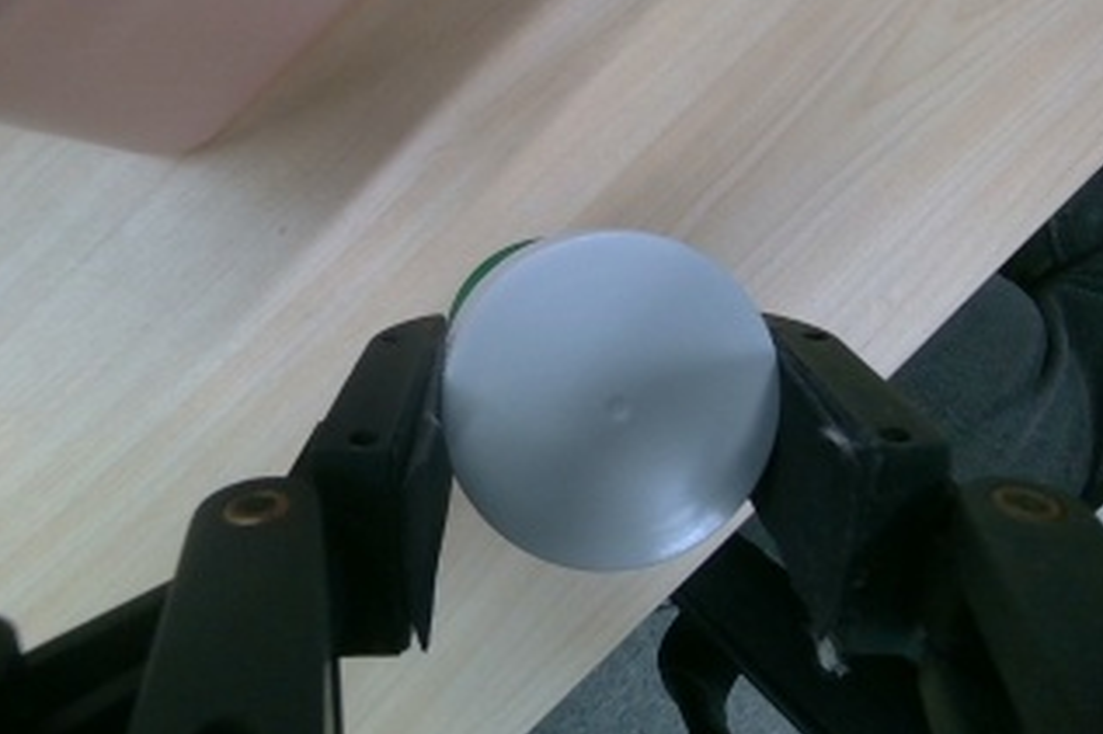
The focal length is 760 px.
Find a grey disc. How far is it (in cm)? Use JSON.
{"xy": [607, 394], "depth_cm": 8.1}
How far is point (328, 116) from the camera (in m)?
0.20
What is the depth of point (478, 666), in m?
0.23
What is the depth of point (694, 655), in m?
0.49
